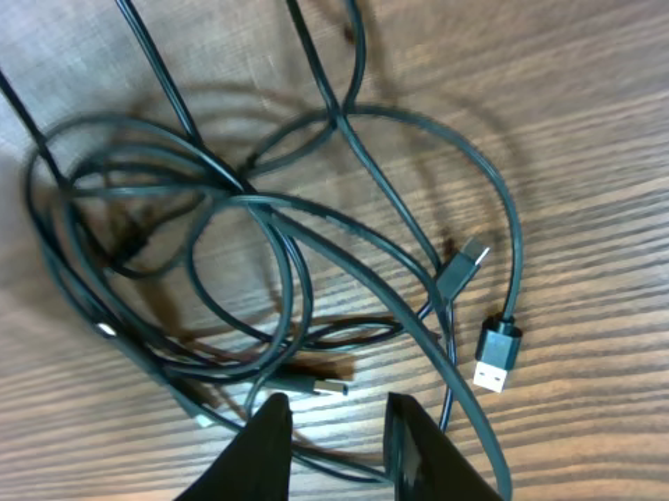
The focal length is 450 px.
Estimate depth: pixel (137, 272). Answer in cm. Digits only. 20.4
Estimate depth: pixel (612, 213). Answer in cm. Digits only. 14.7
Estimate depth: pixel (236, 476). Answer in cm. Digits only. 6.0
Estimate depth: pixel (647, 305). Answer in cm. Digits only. 15.6
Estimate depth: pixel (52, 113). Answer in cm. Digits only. 18.3
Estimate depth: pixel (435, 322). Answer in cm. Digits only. 17.9
